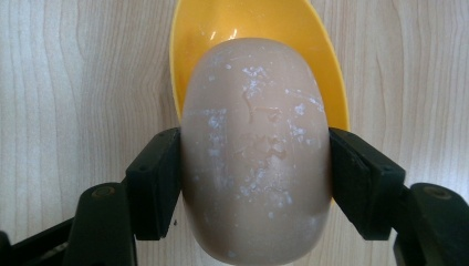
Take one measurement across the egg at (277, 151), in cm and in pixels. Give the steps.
Physical size ≈ 5.2 cm
Edges: (181, 151), (329, 151)
Apparent size = 329 - 181 = 148 px
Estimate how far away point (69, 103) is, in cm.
14.8
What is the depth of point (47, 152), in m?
0.147
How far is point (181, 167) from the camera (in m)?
0.085
